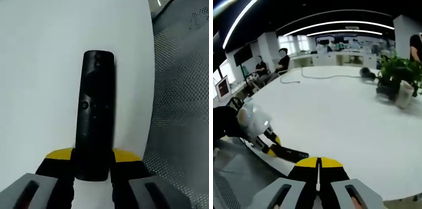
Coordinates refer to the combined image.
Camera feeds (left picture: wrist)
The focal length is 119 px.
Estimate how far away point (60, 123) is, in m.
0.13
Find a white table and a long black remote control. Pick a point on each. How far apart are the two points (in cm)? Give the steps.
White table: at (20, 69), depth ≈ 14.7 cm
Long black remote control: at (95, 108), depth ≈ 11.2 cm
Gap across the image ≈ 11.7 cm
Depth gap = 14.7 - 11.2 = 3.5 cm
Straight-line distance = √(gap across the image² + depth gap²) = √(11.7² + 3.5²) = 12.2 cm
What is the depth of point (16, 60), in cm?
15.1
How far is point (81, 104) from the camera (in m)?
0.11
